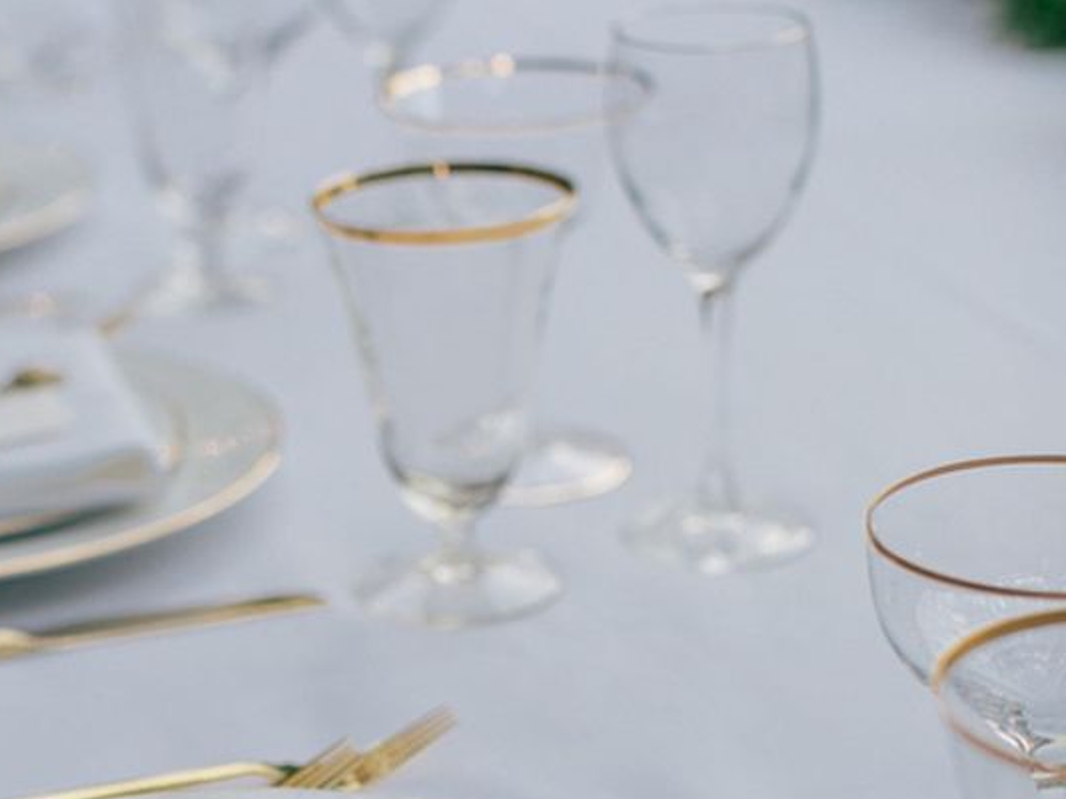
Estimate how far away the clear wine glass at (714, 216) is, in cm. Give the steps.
Edges: (714, 6), (714, 572)
Actual size ≈ 24.3 cm
Apparent size = 572 − 6 = 566 px
Focal length ≈ 2580 px
Depth = focal length × actual size / apparent size = 2580 × 24.3 / 566 = 110.8 cm
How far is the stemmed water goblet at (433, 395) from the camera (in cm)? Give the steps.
Edges: (447, 164), (447, 626)
Actual size ≈ 18.5 cm
Apparent size = 626 − 164 = 462 px
Depth = focal length × actual size / apparent size = 2580 × 18.5 / 462 = 103.3 cm
